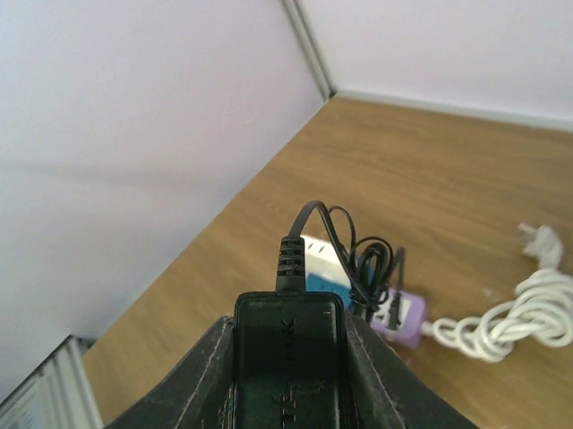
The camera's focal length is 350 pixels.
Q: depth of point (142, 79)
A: About 558 mm.
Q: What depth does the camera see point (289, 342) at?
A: About 80 mm.
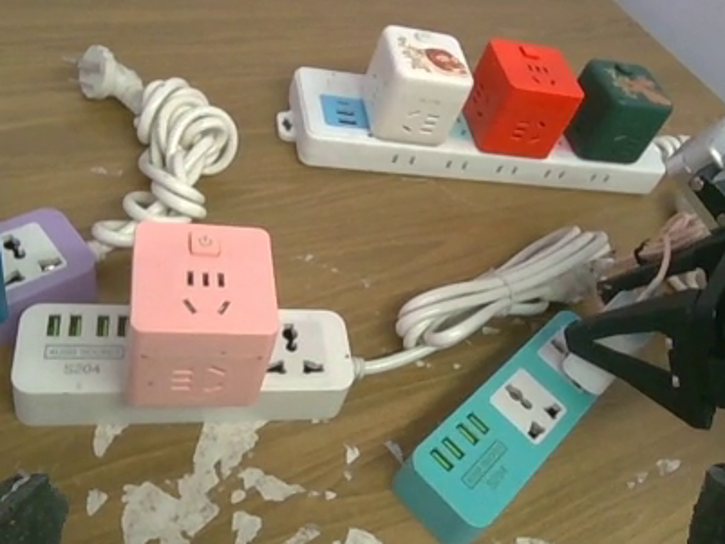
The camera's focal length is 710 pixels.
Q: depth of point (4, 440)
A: About 322 mm.
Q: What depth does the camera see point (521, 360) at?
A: About 396 mm.
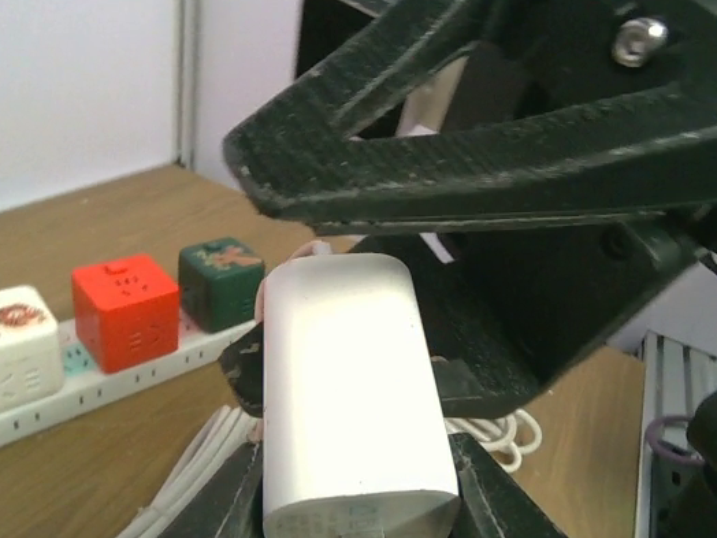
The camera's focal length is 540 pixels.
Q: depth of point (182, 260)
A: About 442 mm.
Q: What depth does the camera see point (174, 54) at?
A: About 786 mm.
